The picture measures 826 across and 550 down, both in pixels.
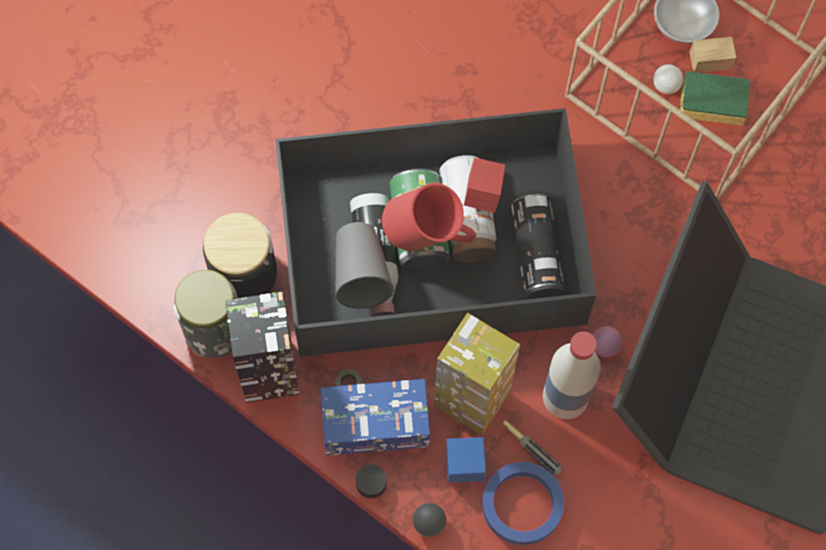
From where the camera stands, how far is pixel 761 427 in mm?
2284

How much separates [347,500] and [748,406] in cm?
86.8

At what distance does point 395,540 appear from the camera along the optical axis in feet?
9.582

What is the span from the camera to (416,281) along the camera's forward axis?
2358mm

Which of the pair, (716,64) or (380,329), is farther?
(716,64)

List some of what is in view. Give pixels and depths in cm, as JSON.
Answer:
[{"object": "can", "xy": [538, 246], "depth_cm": 231.9}, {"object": "cap", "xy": [371, 481], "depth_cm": 224.5}]

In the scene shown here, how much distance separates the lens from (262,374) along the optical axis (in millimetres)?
2195

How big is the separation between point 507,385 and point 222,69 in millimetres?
615

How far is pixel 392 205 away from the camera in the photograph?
2.263m

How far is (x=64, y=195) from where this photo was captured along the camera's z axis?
7.866 ft

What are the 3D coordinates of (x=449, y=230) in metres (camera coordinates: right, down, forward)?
(0.046, -0.056, 2.254)

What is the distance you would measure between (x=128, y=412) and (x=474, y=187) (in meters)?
0.963

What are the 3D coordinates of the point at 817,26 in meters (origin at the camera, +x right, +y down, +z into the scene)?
(0.567, -0.349, 2.492)

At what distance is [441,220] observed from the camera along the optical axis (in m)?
2.287

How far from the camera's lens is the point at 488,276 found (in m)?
2.361

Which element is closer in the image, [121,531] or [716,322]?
[716,322]

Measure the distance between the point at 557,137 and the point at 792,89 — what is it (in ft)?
1.043

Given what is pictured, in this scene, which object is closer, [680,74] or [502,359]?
[502,359]
